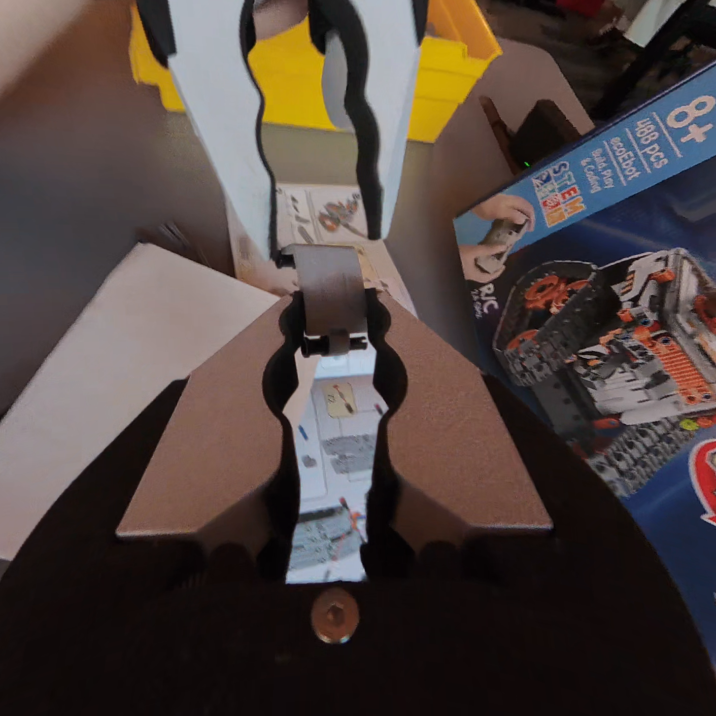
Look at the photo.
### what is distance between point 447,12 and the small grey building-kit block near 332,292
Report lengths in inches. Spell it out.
seventeen inches

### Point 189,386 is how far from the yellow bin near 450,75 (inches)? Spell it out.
fifteen inches

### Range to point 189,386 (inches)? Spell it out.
four inches

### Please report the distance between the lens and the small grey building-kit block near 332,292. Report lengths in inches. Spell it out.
five inches

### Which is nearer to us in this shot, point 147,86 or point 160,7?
point 160,7

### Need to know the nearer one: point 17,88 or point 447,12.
point 17,88

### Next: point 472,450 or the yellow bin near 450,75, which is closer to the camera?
point 472,450

